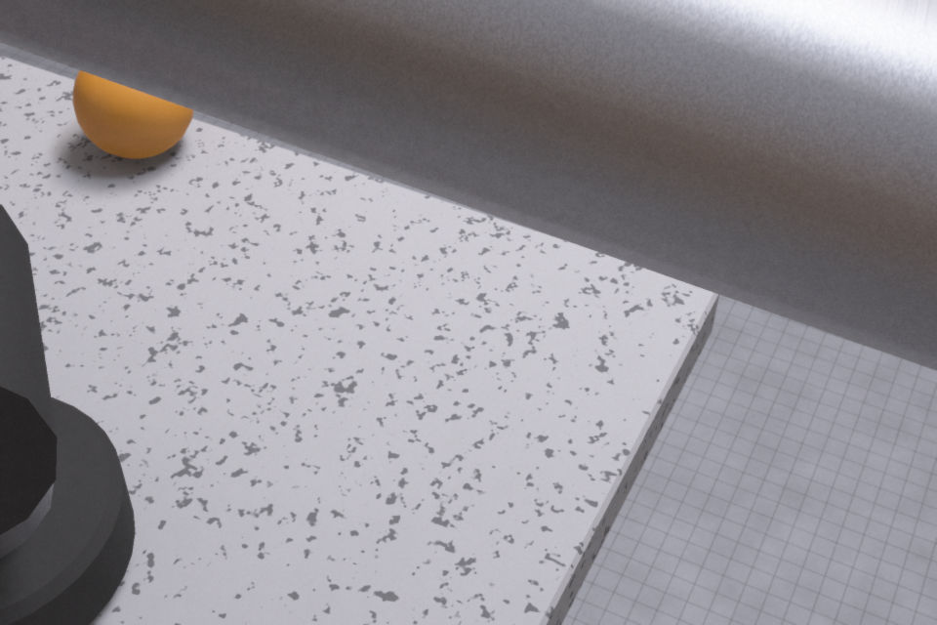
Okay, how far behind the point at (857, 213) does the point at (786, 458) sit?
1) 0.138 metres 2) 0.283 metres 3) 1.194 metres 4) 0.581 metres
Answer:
3) 1.194 metres
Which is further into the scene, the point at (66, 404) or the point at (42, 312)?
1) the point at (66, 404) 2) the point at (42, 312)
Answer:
2) the point at (42, 312)
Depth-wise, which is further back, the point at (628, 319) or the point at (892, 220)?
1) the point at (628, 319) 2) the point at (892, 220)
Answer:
1) the point at (628, 319)
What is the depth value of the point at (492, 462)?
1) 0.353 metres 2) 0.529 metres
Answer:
2) 0.529 metres
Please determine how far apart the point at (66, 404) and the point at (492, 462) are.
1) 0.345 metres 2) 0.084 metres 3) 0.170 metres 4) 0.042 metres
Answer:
3) 0.170 metres
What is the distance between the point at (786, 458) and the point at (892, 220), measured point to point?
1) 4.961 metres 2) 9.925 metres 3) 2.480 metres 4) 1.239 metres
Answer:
4) 1.239 metres
